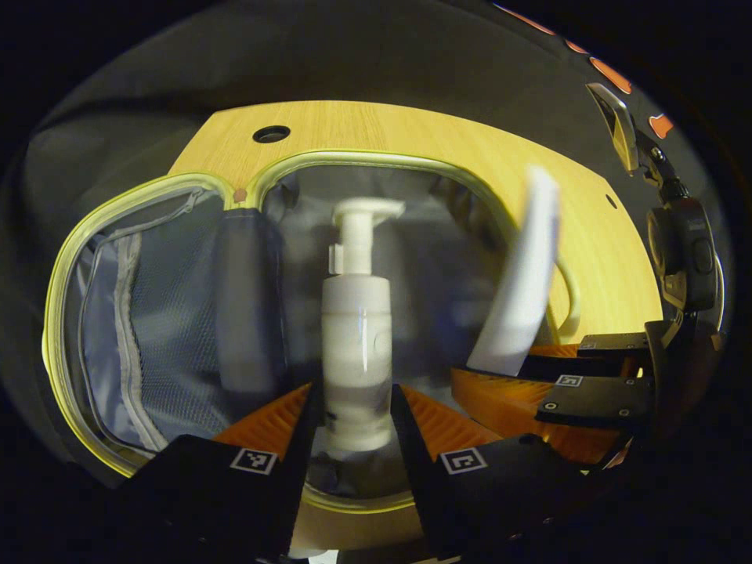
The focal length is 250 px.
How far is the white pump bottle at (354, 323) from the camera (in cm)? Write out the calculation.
Physical size ≈ 3.8 cm
Edge pixels: (322, 321), (391, 326)
Size in the image = sqrt((391 - 322)^2 + (326 - 321)^2) = 69 px
Distance = focal length * physical size / size in the image = 250 * 3.8 / 69 = 13.8 cm
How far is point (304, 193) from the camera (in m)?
0.226
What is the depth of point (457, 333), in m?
0.199
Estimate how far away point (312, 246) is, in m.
0.223
